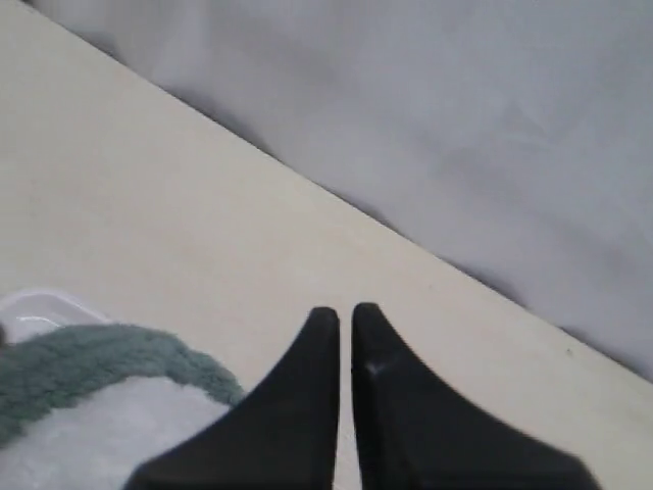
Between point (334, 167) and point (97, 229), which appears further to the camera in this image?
point (334, 167)

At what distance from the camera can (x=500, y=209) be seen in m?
0.475

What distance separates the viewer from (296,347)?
94 mm

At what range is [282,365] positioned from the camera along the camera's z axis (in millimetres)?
87

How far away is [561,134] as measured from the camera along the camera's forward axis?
0.393m

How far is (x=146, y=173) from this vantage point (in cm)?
43.6

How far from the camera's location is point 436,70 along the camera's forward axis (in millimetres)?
391

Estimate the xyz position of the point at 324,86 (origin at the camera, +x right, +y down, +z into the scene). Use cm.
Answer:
(-0.1, -12.1, 43.9)

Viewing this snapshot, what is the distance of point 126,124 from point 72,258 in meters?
0.139

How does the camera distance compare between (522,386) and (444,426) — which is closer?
(444,426)

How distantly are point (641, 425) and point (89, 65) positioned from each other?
67.7 centimetres

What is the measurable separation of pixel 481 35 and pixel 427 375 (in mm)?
332

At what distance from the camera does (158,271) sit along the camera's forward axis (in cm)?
39.8

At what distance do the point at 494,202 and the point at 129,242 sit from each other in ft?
1.058

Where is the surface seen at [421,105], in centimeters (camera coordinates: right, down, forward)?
(8.0, -9.9, 41.9)

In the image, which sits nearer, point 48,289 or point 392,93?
point 48,289

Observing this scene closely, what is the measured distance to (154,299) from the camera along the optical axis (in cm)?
38.4
